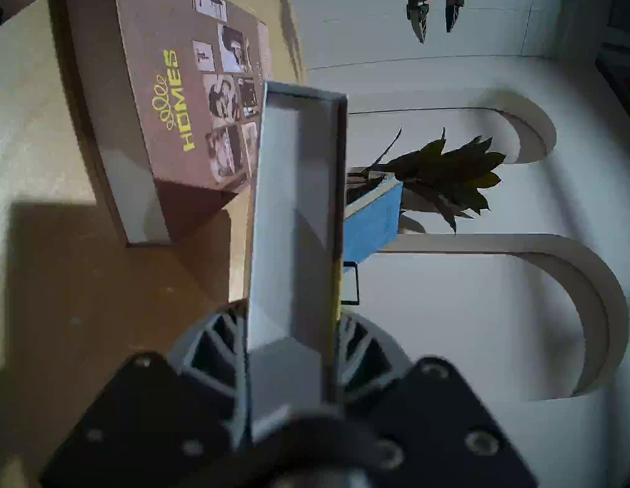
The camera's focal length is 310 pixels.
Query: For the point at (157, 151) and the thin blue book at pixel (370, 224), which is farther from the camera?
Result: the thin blue book at pixel (370, 224)
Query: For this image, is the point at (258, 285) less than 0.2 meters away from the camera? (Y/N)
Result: Y
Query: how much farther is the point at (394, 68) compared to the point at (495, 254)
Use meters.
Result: 0.69 meters
